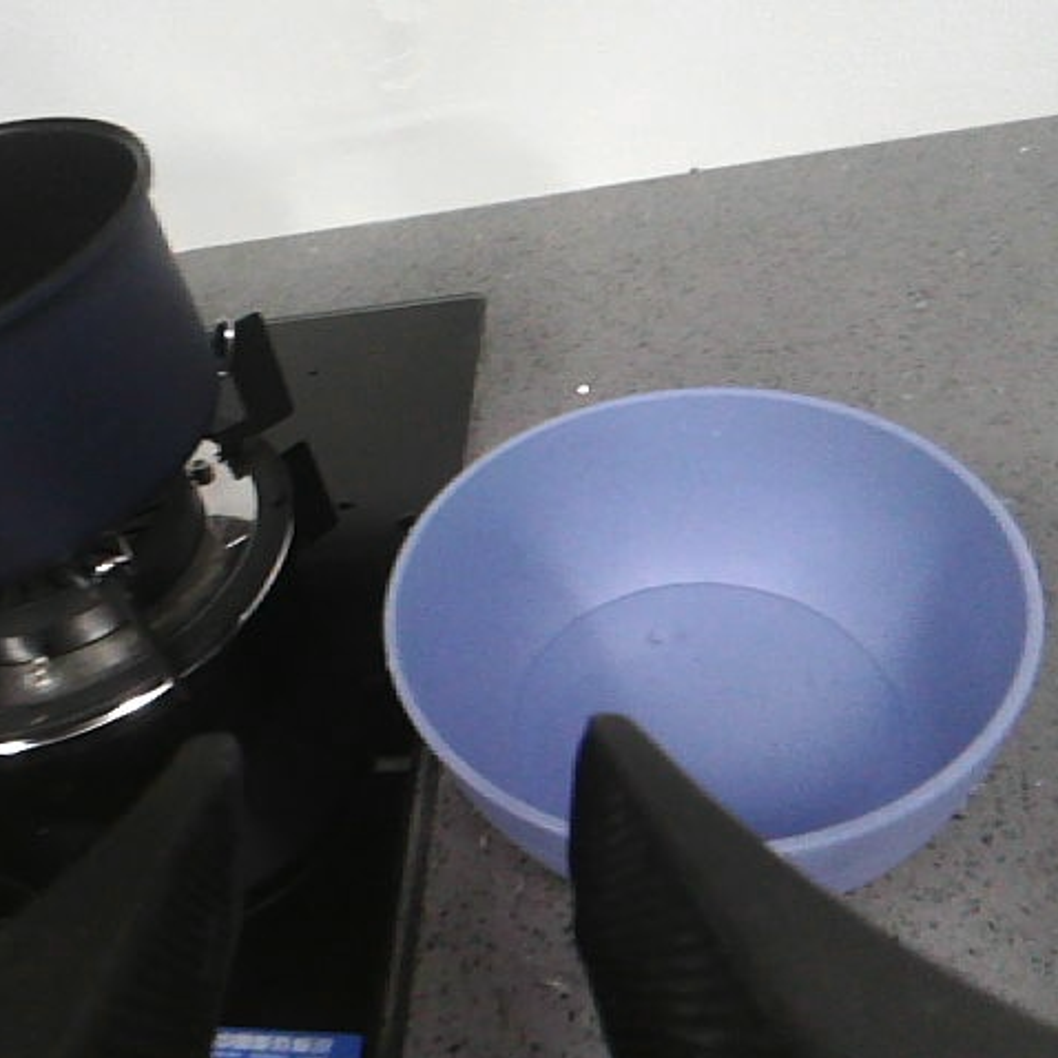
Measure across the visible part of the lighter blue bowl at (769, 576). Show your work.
Physical span ~ 14.3 cm
Edge pixels: (385, 615), (1039, 653)
Apparent span = sqrt((1039 - 385)**2 + (653 - 615)**2) = 655 px
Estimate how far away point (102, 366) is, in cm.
31.7
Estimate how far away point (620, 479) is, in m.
0.33
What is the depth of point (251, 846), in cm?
31.5
